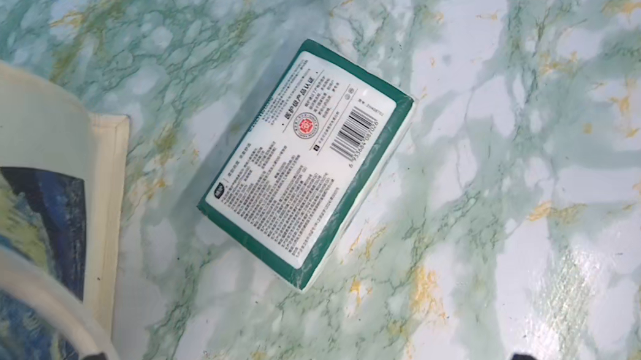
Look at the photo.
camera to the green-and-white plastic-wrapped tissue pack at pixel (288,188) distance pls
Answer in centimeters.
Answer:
26.9 cm
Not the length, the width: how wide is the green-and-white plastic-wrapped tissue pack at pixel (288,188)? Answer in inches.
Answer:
3.5 in
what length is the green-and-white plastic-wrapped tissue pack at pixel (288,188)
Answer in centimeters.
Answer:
13.5 cm
